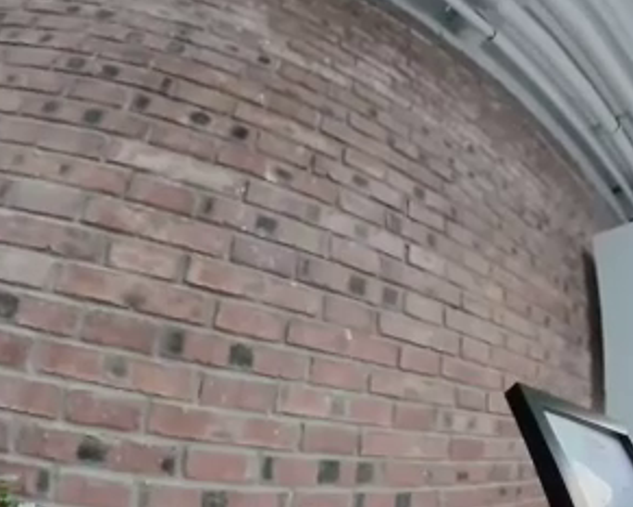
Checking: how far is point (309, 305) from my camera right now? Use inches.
Looks like 22.5 in.

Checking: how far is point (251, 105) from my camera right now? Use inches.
Looks like 26.8 in.

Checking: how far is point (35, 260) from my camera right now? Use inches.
Looks like 16.1 in.

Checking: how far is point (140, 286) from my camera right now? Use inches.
Looks like 18.2 in.

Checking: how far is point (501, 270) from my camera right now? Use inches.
Looks like 34.3 in.

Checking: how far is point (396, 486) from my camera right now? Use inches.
Looks like 20.0 in.

